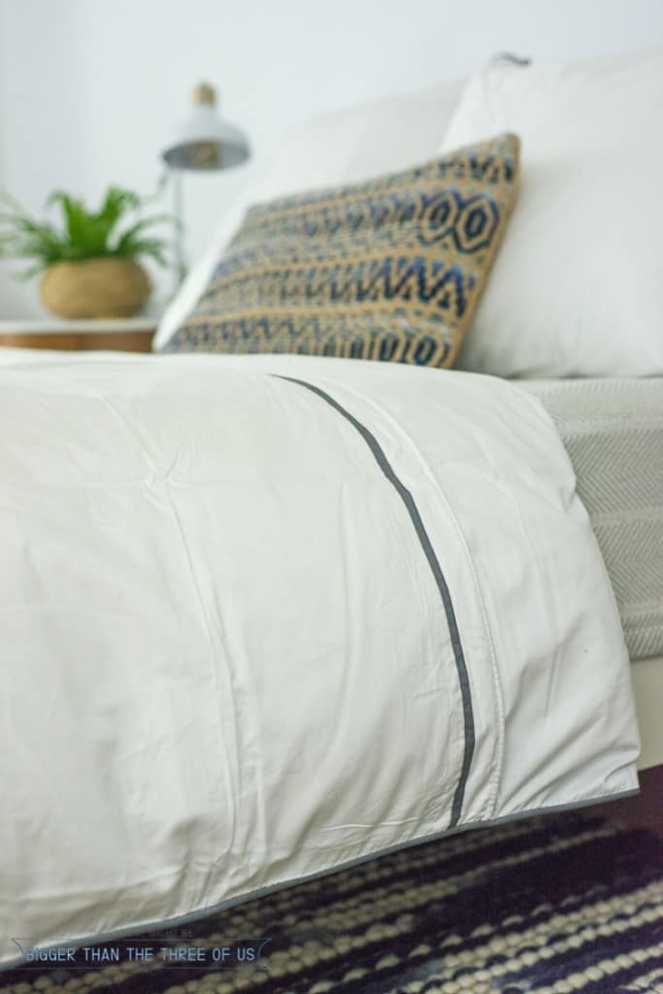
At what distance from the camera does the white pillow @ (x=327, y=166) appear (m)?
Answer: 2.08 m.
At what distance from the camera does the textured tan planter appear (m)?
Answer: 2.69 m.
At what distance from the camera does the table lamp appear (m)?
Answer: 2.58 m.
